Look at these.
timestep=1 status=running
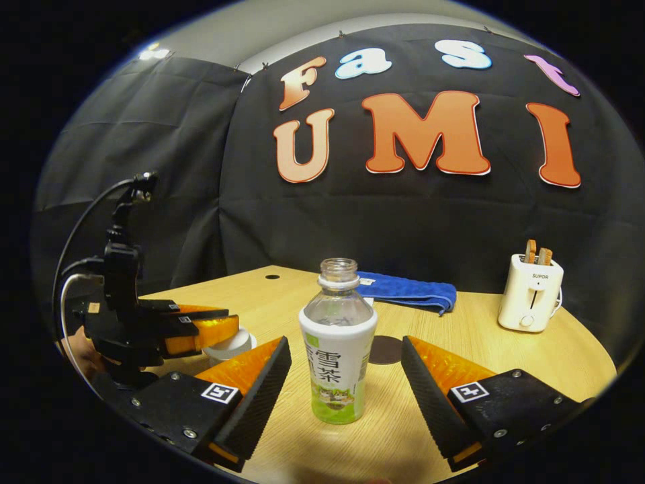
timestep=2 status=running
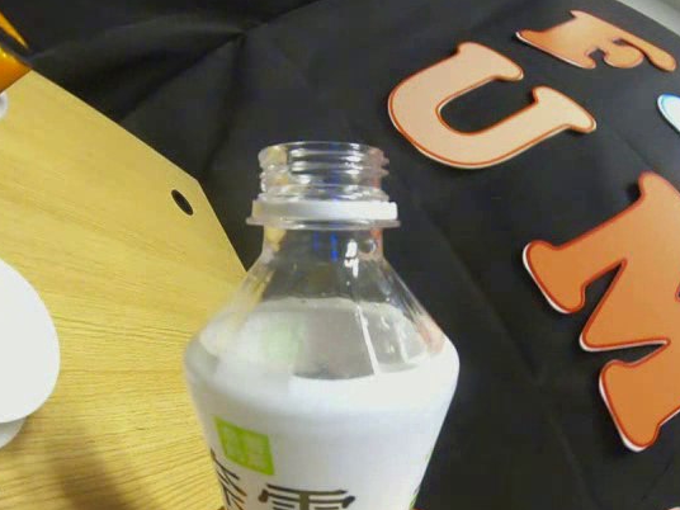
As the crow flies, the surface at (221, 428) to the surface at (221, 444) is 0.6 cm.
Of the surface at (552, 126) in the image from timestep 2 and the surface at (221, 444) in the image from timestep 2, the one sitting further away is the surface at (552, 126) in the image from timestep 2.
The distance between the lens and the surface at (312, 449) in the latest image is 6.0 cm.
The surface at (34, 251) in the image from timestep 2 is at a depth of 24.7 cm.
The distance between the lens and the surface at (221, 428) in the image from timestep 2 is 6.5 cm.
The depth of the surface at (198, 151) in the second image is 69.8 cm.
